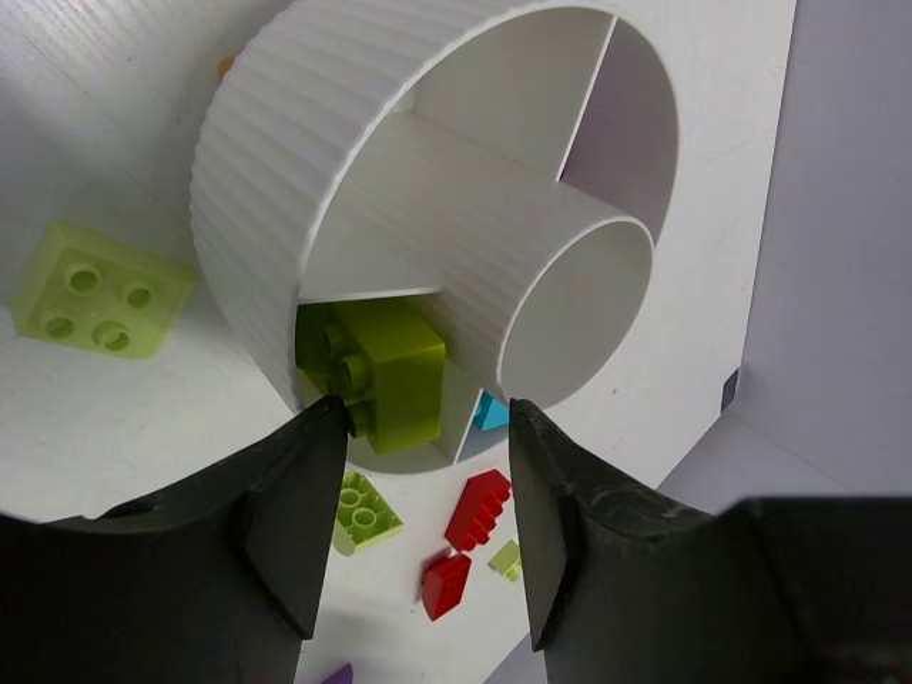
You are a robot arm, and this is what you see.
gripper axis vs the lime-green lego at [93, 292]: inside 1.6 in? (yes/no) No
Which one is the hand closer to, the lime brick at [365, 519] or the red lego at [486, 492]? lime brick
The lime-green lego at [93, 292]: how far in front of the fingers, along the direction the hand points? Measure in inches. 1.3
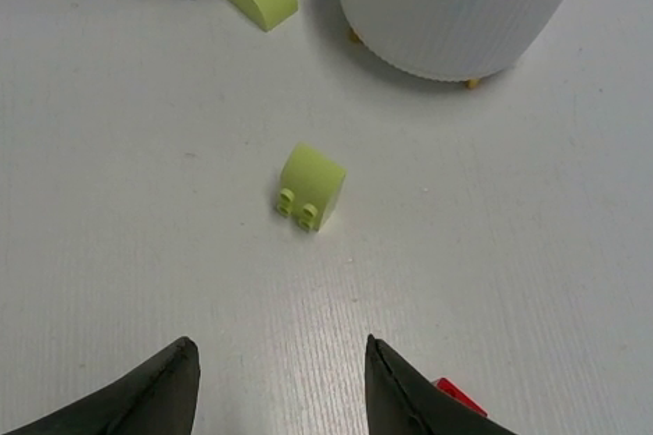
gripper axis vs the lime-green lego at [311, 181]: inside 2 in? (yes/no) No
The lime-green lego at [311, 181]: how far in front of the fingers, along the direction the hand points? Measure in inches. 6.2
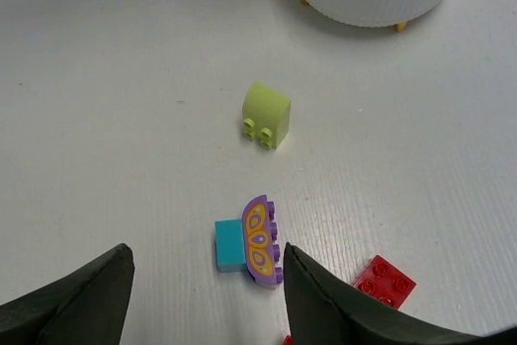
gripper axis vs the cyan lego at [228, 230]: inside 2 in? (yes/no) No
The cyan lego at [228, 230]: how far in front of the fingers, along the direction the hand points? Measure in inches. 3.1
